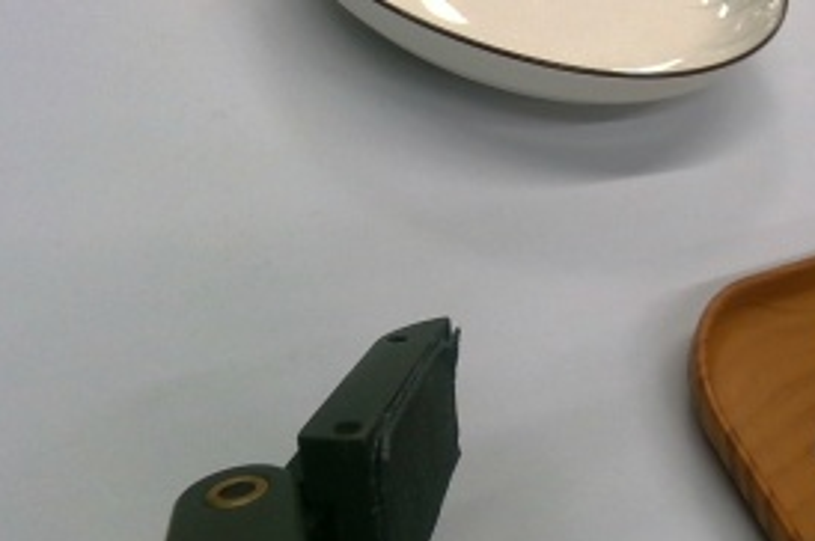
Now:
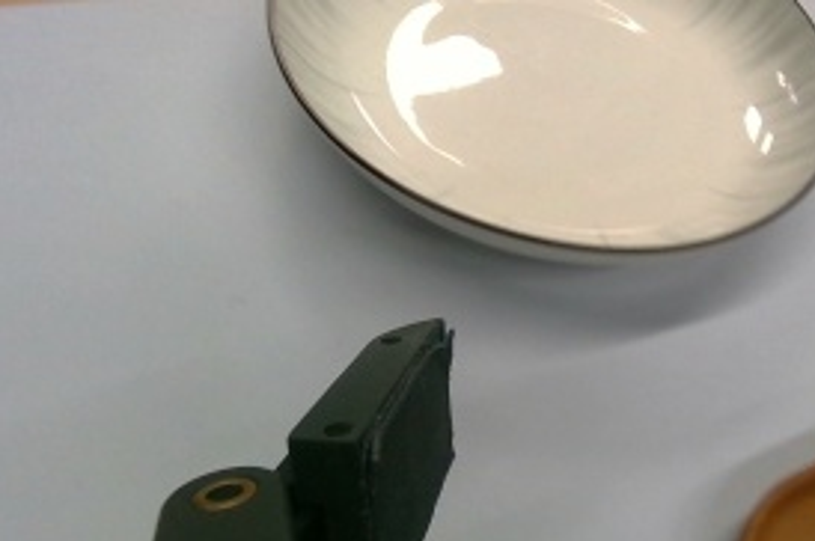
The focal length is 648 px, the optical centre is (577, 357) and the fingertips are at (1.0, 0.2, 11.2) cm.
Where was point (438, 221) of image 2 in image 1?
[423, 52]
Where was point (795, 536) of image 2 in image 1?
[745, 343]
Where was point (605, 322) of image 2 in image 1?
[580, 165]
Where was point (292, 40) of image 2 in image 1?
out of view
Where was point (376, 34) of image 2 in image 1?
out of view
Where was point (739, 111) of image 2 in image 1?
out of view
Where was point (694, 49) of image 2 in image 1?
out of view
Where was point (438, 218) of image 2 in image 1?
[424, 47]
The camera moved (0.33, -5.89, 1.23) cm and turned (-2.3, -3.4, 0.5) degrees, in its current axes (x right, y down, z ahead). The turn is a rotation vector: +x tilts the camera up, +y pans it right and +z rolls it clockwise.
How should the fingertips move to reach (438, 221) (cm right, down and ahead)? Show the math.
In image 1: (423, 52)
Lens distortion: small
With the camera's turn undone = (423, 52) rotated by (2.3, 3.4, -0.5) degrees = (458, 25)
Shift in y = 25 - 221 = -196 px
Pixels from centre = 25 - 357 = -332 px
Depth = (focal length * move down - pixels from centre * move ahead) / shift = (648 * (-5.89) - (-332) * 1.23) / (-196) = (-3816.72 - (-408.36)) / (-196) = -3408.36 / (-196) = 17.4 cm
Right of the camera = (x - centre x) * depth / focal length = (438 - 577) * 17.4 / 648 = -3.7 cm
Down from the camera = (y - centre y) * depth / focal length = (221 - 357) * 17.4 / 648 = -3.7 cm
From the fingertips = (right, down, depth) - fingertips = (-3.7, -3.7, 17.4) - (1.0, 0.2, 11.2) = (-4.7, -3.9, 6.2) cm
If I closed now, would that point be between the fingertips? no
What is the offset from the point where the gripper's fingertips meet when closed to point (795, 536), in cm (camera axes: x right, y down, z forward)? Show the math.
In image 1: (745, 343)
Lens distortion: small
With the camera's turn undone = (745, 343) rotated by (2.3, 3.4, -0.5) degrees = (787, 315)
Shift in y = 315 - 536 = -221 px
Pixels from centre = 315 - 357 = -42 px
Depth = (focal length * move down - pixels from centre * move ahead) / shift = (648 * (-5.89) - (-42) * 1.23) / (-221) = (-3816.72 - (-51.66)) / (-221) = -3765.06 / (-221) = 17.0 cm
Right of the camera = (x - centre x) * depth / focal length = (795 - 577) * 17.0 / 648 = 5.7 cm
Down from the camera = (y - centre y) * depth / focal length = (536 - 357) * 17.0 / 648 = 4.7 cm
From the fingertips = (right, down, depth) - fingertips = (5.7, 4.7, 17.0) - (1.0, 0.2, 11.2) = (4.7, 4.5, 5.8) cm
If I closed now, would that point be between the fingertips? no
